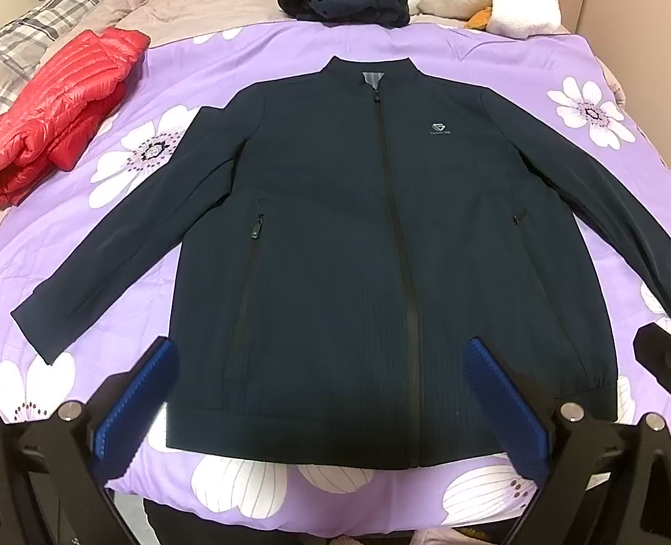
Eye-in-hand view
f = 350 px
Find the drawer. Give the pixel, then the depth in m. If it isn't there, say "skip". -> skip
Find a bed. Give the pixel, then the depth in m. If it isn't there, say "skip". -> (219, 3), 0.80 m
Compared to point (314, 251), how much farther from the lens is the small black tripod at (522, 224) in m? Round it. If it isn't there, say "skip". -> skip
